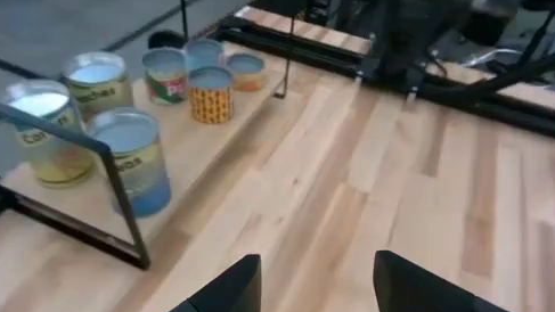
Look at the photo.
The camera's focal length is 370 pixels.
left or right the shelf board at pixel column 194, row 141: left
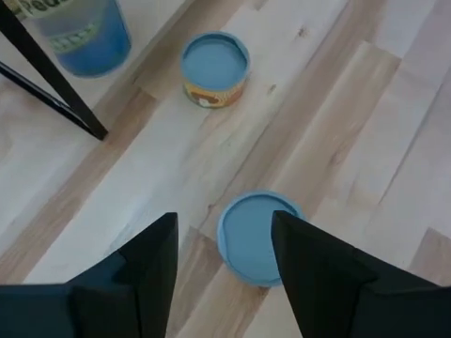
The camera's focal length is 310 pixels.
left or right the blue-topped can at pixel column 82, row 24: left
